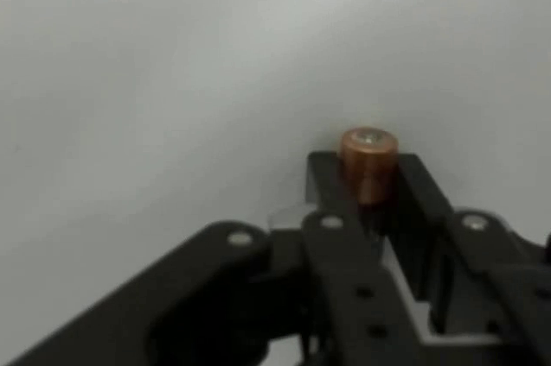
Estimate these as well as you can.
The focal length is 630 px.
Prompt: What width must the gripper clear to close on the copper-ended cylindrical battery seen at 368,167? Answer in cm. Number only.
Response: 1.3

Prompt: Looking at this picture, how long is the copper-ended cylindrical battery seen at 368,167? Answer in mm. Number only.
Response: 19

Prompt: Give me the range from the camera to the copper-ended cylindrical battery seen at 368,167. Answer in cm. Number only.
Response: 15.3

